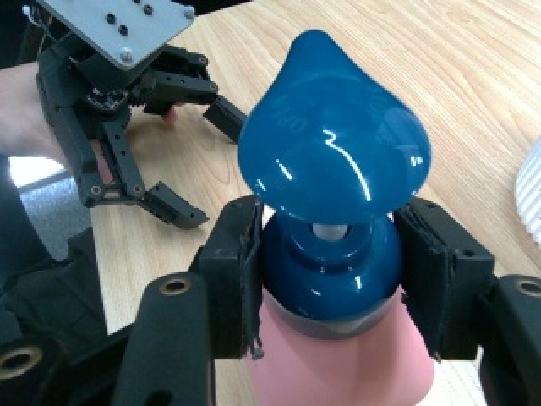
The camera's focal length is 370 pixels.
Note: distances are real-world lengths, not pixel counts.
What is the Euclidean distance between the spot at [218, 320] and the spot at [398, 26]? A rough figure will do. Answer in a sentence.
Measured in 3D, the distance from the spot at [218, 320] to the spot at [398, 26] is 16 in.
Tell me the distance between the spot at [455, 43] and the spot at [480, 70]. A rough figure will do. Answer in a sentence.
The direct distance between the spot at [455, 43] and the spot at [480, 70] works out to 2 in.
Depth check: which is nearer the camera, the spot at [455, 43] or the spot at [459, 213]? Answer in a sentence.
From the camera's viewpoint, the closer of the spot at [455, 43] and the spot at [459, 213] is the spot at [459, 213].
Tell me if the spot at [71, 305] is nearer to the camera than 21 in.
Yes
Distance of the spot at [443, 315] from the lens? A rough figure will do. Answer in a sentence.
The distance from the camera to the spot at [443, 315] is 3 in.
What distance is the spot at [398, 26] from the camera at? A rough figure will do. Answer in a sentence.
The spot at [398, 26] lies at roughly 15 in from the camera.
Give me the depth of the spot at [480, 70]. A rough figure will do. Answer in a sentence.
The z-distance from the camera to the spot at [480, 70] is 13 in.
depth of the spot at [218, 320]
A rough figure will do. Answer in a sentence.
Looking through the camera, the spot at [218, 320] is about 3 in away.
